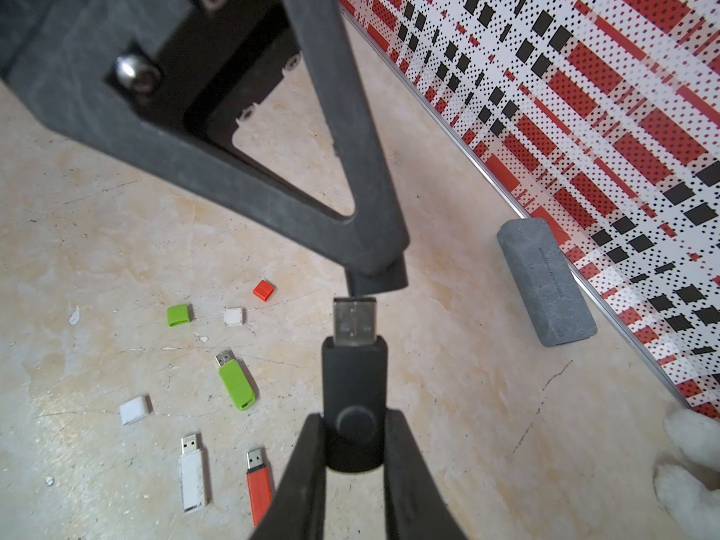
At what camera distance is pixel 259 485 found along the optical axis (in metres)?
0.261

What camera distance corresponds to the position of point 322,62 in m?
0.060

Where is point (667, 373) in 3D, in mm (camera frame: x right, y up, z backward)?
(436, -138, -444)

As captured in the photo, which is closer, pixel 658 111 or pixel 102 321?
pixel 102 321

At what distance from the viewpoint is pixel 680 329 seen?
1.406 feet

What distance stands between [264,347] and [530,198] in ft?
1.559

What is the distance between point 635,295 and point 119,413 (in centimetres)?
65.4

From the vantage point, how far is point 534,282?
395 mm

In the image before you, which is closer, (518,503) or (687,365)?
(518,503)

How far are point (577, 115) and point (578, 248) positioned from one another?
7.35 inches

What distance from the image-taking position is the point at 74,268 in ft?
0.980

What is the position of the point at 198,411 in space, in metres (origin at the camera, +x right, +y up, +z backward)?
(-0.150, -0.122, -0.277)

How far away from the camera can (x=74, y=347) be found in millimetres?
273

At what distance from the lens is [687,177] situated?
1.170 ft

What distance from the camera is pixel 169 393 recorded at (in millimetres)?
277

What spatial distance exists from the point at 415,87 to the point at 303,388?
1.800 feet

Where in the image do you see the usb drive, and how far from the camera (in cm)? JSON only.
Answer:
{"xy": [354, 397], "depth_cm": 8.8}

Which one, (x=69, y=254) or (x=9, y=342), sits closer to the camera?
(x=9, y=342)
